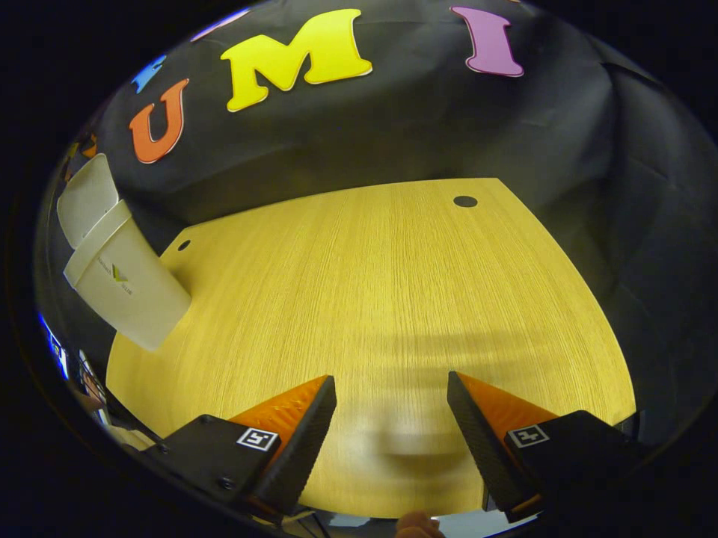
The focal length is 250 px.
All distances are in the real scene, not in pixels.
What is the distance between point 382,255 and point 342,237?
0.103m

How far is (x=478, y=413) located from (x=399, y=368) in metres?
0.175

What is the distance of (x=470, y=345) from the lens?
0.822 feet

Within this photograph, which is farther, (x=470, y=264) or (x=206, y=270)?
(x=206, y=270)

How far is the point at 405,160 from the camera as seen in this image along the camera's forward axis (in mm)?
532

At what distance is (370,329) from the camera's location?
301 mm

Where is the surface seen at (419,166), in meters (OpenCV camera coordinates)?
(0.144, -0.298, 0.542)

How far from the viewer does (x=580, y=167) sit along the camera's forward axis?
1.267ft

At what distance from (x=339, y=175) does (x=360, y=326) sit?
0.454 m

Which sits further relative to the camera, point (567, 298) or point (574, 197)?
point (574, 197)

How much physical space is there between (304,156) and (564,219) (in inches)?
30.74

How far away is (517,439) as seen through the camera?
5.2cm

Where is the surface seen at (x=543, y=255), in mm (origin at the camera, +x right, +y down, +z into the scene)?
(314, -30, 322)

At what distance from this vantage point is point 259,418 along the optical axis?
0.297 feet

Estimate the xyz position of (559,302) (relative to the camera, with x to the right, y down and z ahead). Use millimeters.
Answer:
(285, 53, 251)

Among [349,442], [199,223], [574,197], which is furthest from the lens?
[199,223]

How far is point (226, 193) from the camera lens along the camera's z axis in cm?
60.5

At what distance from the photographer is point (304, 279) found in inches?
15.62

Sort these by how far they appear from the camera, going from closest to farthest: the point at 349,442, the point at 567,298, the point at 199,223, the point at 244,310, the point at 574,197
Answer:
the point at 349,442, the point at 567,298, the point at 244,310, the point at 574,197, the point at 199,223

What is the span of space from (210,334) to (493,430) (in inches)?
16.83

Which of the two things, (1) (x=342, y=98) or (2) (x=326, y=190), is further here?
(2) (x=326, y=190)

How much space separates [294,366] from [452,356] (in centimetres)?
20.0

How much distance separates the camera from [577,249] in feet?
1.805
